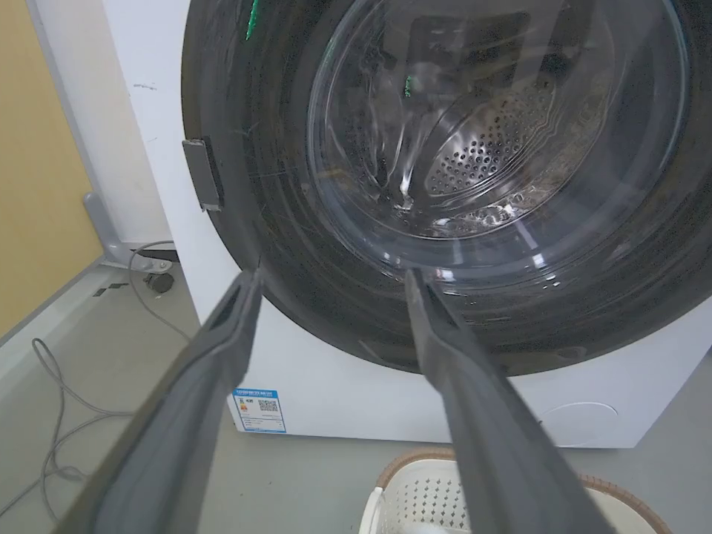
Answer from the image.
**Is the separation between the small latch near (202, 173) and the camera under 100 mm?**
no

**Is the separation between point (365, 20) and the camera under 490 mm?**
yes

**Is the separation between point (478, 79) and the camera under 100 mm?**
no

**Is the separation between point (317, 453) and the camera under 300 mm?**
no

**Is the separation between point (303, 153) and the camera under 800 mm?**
yes

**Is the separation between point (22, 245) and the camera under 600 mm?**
no

